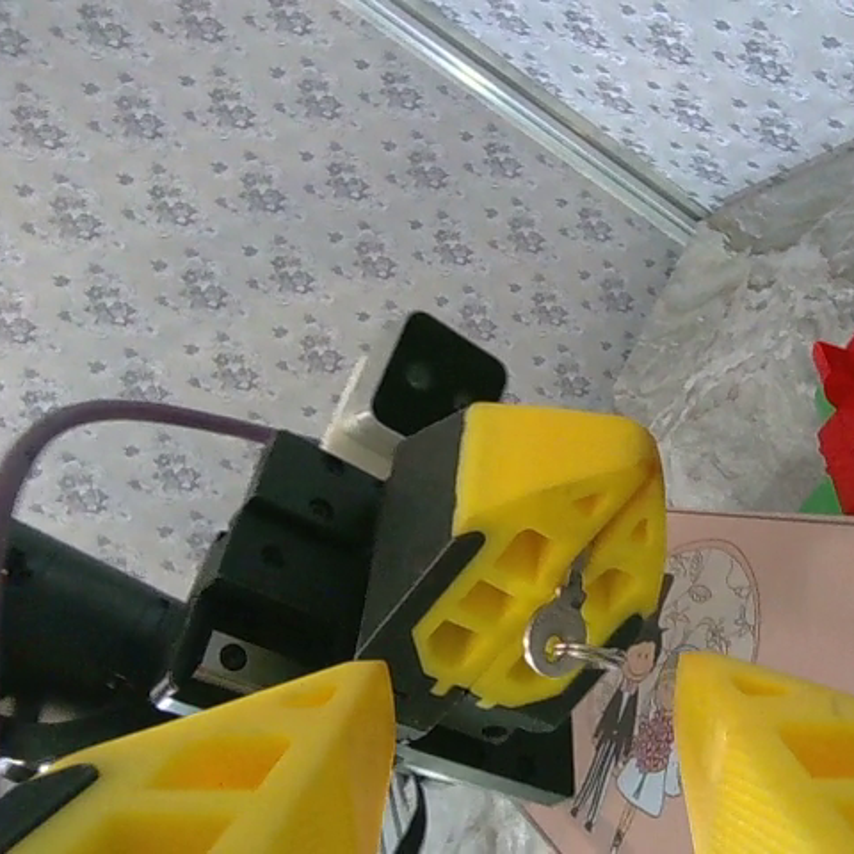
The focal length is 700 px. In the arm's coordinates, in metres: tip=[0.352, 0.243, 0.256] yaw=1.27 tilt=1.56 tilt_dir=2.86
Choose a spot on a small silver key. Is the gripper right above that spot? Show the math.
Small silver key: at (557, 634)
Spot straight below the gripper: right of the image
Error right in the image ≈ -0.017 m
Error up in the image ≈ 0.037 m
Image right, in the arm's axes = (cos(yaw), sin(yaw)) = (cos(1.27), sin(1.27)) = (0.296, 0.955)
Image up, in the arm's axes = (-sin(yaw), cos(yaw)) = (-0.955, 0.296)
Move = error right · image right + error up · image up = -0.017 · (0.296, 0.955) + 0.037 · (-0.955, 0.296) = (-0.040, -0.005) m
Goal = tip + move = (0.352, 0.243) + (-0.040, -0.005) = (0.312, 0.238) m
Length of the move = √((-0.040)² + (-0.005)²) = 0.040 m
Lined up (within 0.02 m)? 0.040 ≥ 0.02, so no
